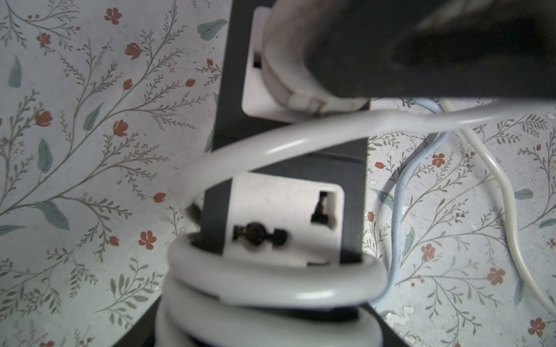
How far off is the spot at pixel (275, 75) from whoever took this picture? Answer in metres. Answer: about 0.061 m
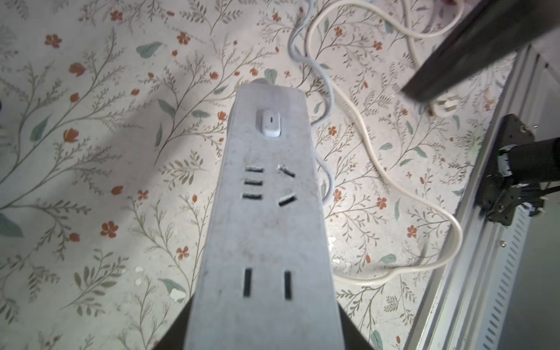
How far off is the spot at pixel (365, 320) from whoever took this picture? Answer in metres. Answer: about 0.251 m
